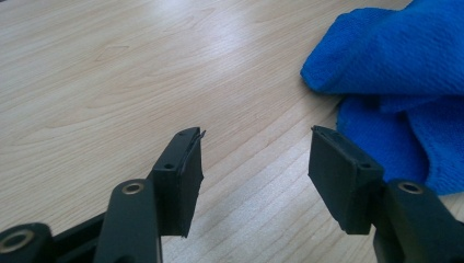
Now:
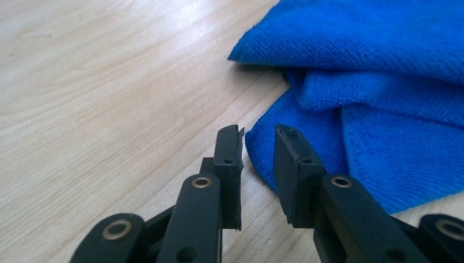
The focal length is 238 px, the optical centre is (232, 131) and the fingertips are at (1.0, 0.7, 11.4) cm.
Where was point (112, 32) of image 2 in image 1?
[178, 47]
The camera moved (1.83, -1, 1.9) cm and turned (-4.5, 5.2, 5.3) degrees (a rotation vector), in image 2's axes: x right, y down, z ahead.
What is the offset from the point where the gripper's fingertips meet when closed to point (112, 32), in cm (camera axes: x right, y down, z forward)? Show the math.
Match in image 1: (178, 47)
Lens distortion: small
Corrected for the turn = (178, 47) rotated by (4.5, -5.2, -5.3) degrees = (144, 29)
Shift in x = 144 - 112 = 32 px
Pixels from centre = 144 - 232 = -88 px
Depth = (focal length * move right - pixels from centre * move ahead) / shift = (238 * 1.83 - (-88) * 1.9) / 32 = (435.54 - (-167.2)) / 32 = 602.74 / 32 = 18.8 cm
Right of the camera = (x - centre x) * depth / focal length = (112 - 232) * 18.8 / 238 = -9.5 cm
Down from the camera = (y - centre y) * depth / focal length = (32 - 131) * 18.8 / 238 = -7.8 cm
From the fingertips = (right, down, depth) - fingertips = (-9.5, -7.8, 18.8) - (1.0, 0.7, 11.4) = (-10.5, -8.5, 7.4) cm
Between the fingers? no
